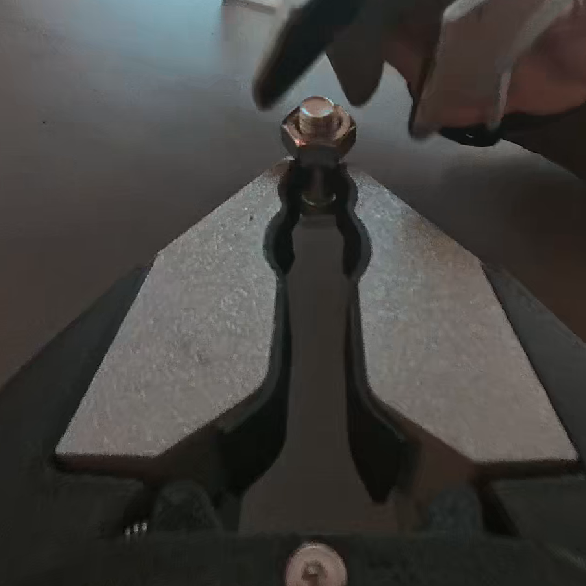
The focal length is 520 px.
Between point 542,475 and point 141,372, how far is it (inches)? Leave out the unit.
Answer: 2.1
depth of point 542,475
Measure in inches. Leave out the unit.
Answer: 2.6
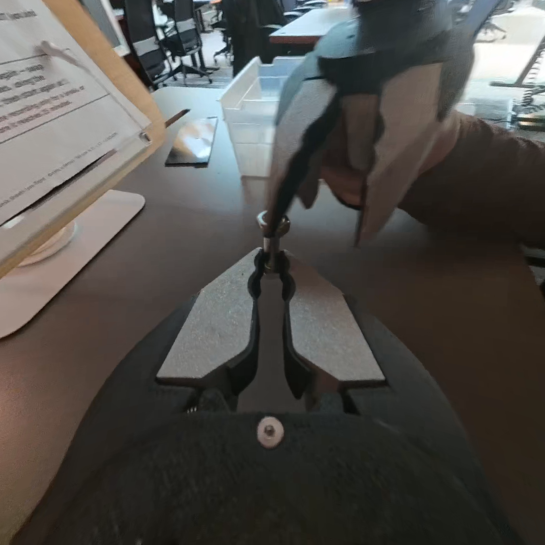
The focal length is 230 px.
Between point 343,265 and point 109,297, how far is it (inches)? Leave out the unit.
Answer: 9.6
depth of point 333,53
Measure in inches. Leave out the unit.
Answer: 5.3
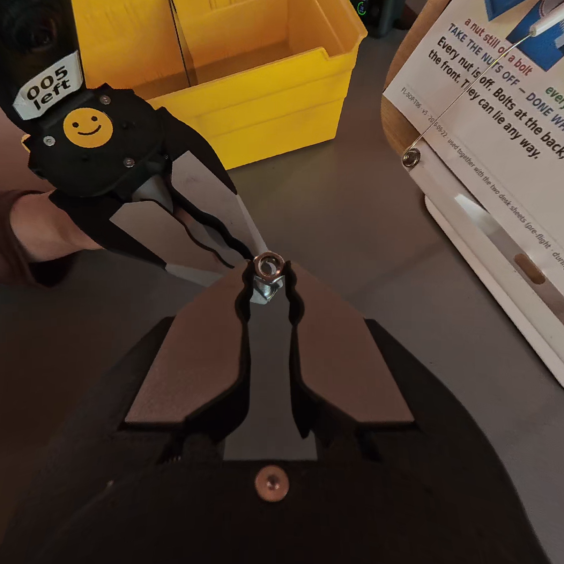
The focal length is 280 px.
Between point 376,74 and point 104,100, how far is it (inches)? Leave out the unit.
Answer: 12.7
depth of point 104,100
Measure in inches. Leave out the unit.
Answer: 6.5
